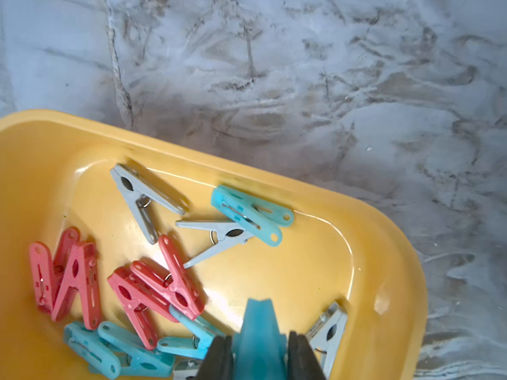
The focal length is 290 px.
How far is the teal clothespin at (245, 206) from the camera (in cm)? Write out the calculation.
True size ~ 4.9 cm
Opposite edges: (215, 188), (279, 227)
Size in the image = sqrt((279 - 215)**2 + (227 - 188)**2) = 75 px
Depth = focal length * true size / size in the image = 290 * 4.9 / 75 = 18.9 cm
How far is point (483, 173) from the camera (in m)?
0.194
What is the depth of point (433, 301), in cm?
19.9
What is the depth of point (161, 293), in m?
0.193
